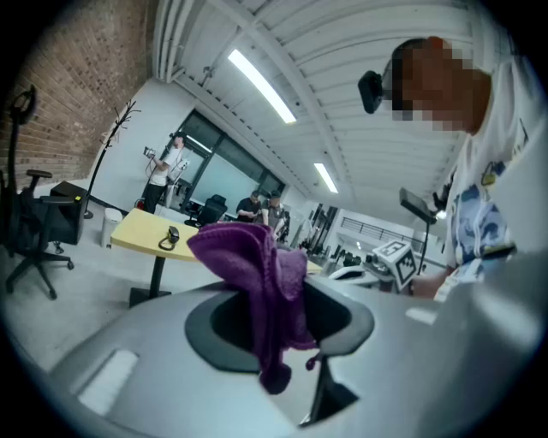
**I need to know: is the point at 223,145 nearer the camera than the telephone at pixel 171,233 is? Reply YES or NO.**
NO

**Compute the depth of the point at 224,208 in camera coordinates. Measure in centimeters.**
Roughly 237.8 cm from the viewpoint.

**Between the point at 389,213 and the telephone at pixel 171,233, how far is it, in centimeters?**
About 431.4 cm apart.

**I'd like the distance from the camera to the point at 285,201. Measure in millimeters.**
About 3882 mm from the camera.

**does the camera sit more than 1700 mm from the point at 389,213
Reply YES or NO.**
YES

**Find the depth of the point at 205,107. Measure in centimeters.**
181.7 cm, roughly.

